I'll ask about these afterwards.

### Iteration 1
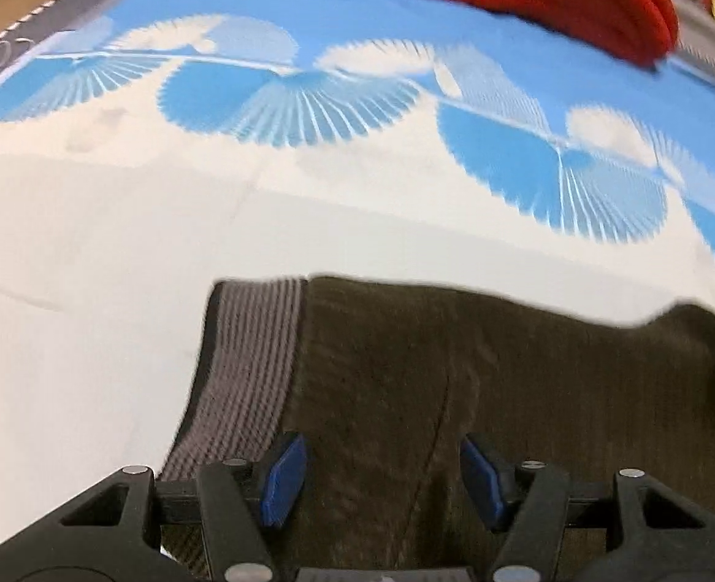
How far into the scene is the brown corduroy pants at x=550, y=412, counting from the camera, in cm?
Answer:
21 centimetres
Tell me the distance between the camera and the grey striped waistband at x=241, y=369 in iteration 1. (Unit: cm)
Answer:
19 centimetres
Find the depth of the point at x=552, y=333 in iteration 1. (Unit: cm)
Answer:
24 centimetres

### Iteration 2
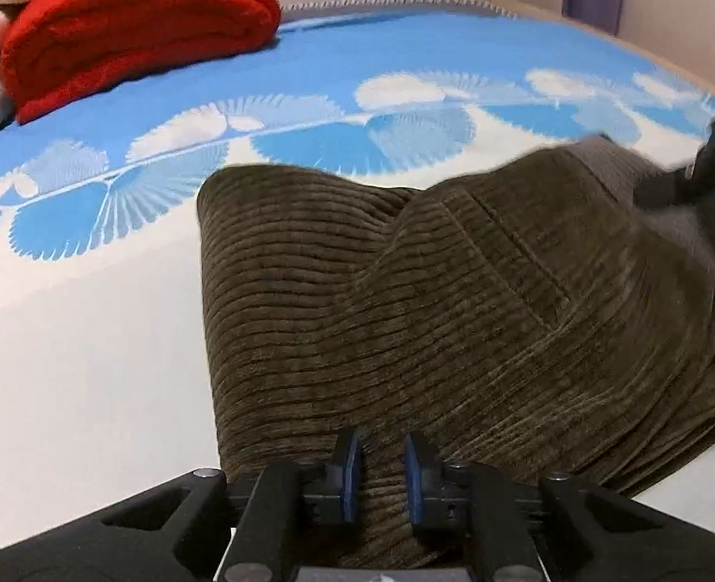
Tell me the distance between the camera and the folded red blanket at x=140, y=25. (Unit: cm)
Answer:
67 centimetres
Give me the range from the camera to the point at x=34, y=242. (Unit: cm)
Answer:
36 centimetres

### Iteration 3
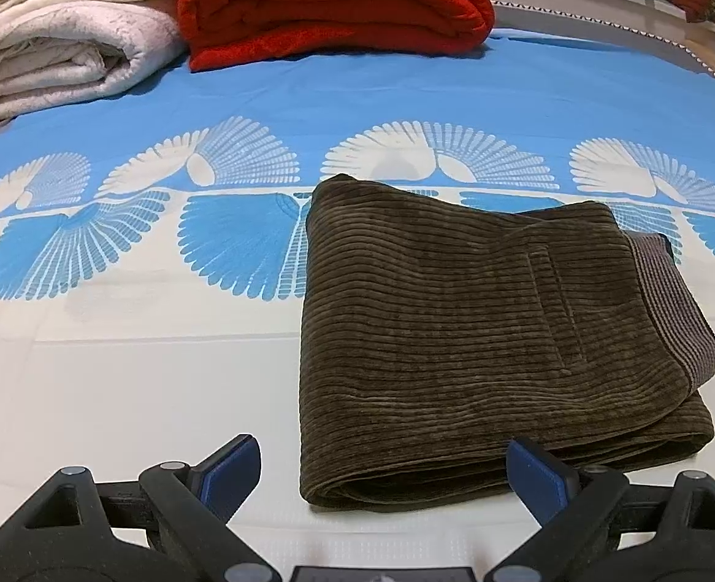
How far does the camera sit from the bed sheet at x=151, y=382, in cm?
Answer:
33 centimetres
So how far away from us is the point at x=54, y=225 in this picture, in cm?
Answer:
48 centimetres
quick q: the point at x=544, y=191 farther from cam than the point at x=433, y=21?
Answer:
No
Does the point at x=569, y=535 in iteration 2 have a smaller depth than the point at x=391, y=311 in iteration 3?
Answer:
Yes
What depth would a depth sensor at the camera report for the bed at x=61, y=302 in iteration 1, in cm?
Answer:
25 centimetres
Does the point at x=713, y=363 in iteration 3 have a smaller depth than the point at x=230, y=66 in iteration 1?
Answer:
Yes
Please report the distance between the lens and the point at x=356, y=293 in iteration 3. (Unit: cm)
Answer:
30 centimetres
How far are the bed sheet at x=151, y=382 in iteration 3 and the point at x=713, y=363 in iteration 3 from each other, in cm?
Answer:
42 centimetres
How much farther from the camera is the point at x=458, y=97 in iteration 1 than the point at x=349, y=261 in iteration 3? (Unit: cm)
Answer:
14 centimetres
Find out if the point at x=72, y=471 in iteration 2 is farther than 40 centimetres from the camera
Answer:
No
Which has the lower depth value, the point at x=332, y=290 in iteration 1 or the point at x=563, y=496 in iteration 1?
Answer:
The point at x=563, y=496 in iteration 1
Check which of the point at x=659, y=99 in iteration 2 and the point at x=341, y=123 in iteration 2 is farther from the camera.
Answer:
The point at x=659, y=99 in iteration 2
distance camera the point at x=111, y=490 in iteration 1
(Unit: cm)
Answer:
8 centimetres
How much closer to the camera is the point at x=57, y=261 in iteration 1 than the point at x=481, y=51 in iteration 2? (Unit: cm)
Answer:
49 centimetres
